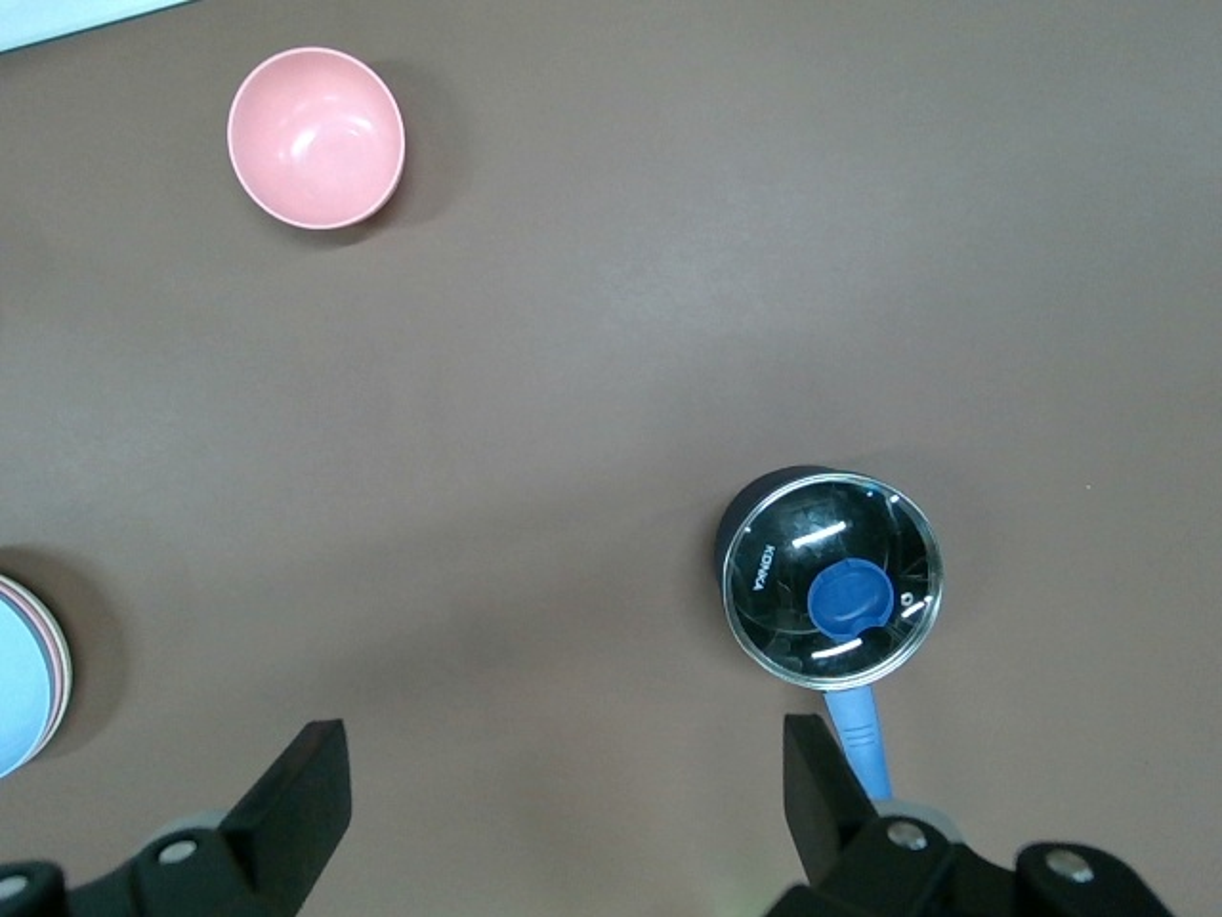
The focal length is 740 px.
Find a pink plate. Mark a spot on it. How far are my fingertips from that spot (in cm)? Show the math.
Where the fingertips would meet: at (567, 730), depth ~ 16.4 cm
Pink plate: at (316, 123), depth ~ 59.5 cm
Forward = object depth - fingertip depth = 59.5 - 16.4 = 43.1 cm
Right of the fingertips ~ -23.3 cm
Down from the fingertips ~ -33.4 cm
Total distance = sqrt(forward**2 + right**2 + down**2) = sqrt(43.1**2 + (-23.3)**2 + (-33.4)**2) = 59.3 cm
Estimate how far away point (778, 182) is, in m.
0.617
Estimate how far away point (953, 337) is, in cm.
63.0
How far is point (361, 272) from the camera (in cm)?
63.1
